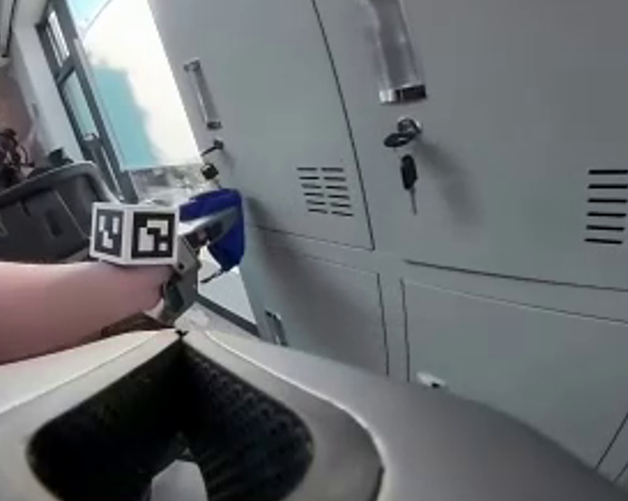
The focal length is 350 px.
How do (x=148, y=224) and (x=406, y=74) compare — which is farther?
(x=148, y=224)

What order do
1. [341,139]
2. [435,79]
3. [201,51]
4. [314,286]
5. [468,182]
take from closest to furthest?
[435,79] < [468,182] < [341,139] < [201,51] < [314,286]

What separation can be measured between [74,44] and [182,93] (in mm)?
2813

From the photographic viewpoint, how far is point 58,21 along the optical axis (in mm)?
2009

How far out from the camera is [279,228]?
509mm

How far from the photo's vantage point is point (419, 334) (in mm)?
441

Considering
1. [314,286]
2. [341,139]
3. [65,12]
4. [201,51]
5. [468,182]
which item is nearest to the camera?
[468,182]

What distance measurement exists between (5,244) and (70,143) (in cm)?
326.0

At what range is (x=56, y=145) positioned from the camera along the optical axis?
2736mm

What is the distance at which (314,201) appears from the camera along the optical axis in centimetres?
43.7

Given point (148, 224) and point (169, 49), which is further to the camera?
point (169, 49)

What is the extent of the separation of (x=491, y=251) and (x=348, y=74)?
0.21 metres

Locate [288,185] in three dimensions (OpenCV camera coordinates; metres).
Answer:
(-0.030, -0.083, 0.448)

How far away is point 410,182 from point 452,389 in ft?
0.95

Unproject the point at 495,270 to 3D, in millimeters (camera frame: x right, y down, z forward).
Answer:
(168, 22, 335)

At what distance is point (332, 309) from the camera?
52.8 cm

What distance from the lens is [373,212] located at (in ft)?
1.28

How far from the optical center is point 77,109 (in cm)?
266.7

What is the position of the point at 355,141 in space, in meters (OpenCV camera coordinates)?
(0.045, -0.108, 0.354)

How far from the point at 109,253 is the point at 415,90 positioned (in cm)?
34.2

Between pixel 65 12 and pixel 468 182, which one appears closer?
pixel 468 182

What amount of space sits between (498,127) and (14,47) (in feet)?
13.47

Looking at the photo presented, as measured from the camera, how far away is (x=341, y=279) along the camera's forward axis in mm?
481
